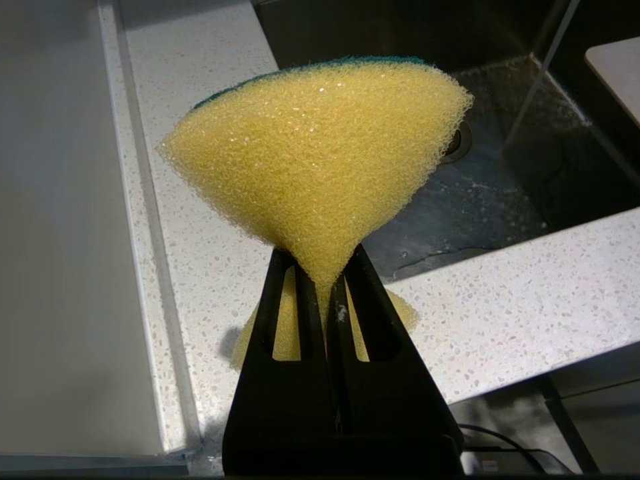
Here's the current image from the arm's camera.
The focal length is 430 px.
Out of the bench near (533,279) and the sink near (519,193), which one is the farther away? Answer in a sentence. Comparing the bench near (533,279) with the sink near (519,193), the object at greater depth is the sink.
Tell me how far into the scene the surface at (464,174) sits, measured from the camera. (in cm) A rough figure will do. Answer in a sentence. Measured from the camera, the surface at (464,174) is 69 centimeters away.
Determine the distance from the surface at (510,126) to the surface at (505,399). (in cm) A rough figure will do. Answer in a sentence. The 3D distance between the surface at (510,126) and the surface at (505,399) comes to 69 centimeters.
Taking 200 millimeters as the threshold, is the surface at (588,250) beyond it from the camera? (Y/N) Y
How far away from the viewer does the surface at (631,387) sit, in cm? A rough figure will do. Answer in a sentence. From where the picture was taken, the surface at (631,387) is about 81 centimeters away.
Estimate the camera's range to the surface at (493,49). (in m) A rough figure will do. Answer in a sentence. Measured from the camera, the surface at (493,49) is 0.76 meters away.
